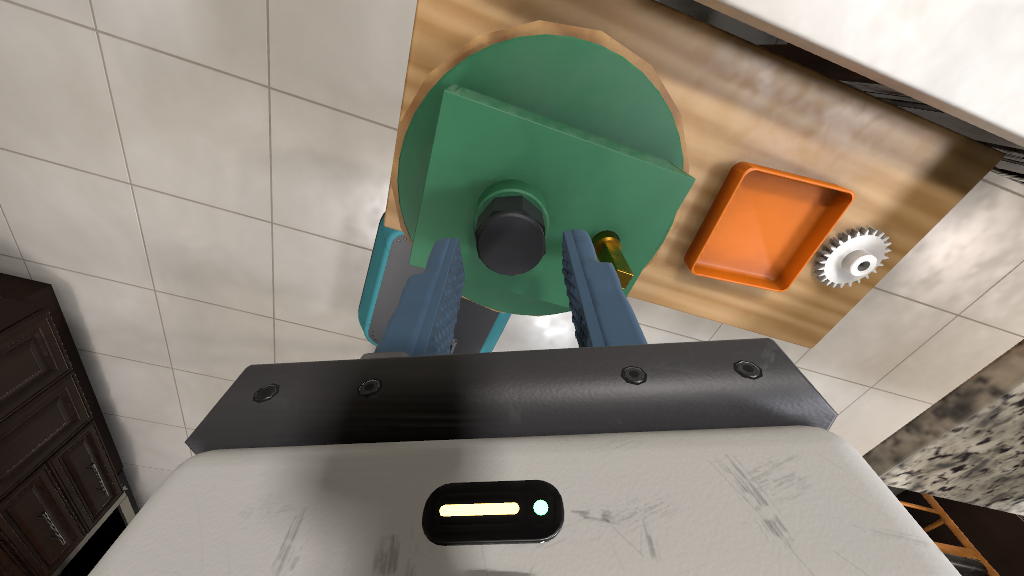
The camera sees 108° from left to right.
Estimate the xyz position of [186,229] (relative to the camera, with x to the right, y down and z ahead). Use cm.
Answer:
(-108.5, -19.5, 125.4)

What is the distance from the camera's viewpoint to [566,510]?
0.050 m

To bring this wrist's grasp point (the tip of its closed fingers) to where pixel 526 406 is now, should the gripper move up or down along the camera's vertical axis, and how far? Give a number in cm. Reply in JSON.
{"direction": "down", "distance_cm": 3.5}

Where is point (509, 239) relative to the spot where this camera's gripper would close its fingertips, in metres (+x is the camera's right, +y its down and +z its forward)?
(-0.001, -0.007, 0.003)

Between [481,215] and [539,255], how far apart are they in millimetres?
34

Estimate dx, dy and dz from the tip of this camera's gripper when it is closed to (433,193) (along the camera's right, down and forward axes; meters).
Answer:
(-0.040, -0.034, 0.030)

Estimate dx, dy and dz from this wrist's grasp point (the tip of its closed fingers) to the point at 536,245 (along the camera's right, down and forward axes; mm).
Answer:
(11, -4, 4)

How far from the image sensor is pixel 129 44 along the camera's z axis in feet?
3.197

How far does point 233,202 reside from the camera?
3.948 ft

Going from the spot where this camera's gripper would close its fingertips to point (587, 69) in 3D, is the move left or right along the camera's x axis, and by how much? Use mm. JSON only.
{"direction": "right", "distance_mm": 38}

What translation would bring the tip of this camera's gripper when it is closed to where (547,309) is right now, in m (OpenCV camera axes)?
(0.026, 0.030, 0.109)

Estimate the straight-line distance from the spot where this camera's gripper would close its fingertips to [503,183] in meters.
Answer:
0.043

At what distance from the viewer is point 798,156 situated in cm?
38.7

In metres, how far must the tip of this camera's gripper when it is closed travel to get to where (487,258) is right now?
0.014

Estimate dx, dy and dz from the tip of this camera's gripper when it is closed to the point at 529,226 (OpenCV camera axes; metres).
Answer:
(0.007, -0.012, -0.001)

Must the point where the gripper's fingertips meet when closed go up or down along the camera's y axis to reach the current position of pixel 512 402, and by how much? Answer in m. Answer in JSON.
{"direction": "down", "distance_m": 0.035}

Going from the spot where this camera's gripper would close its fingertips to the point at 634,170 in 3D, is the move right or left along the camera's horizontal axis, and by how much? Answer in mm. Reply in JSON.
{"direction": "right", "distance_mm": 61}

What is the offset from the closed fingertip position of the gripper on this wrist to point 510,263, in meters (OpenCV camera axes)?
(-0.001, 0.003, 0.009)

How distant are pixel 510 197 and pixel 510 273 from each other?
1.40 inches

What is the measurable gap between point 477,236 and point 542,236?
2.9 centimetres
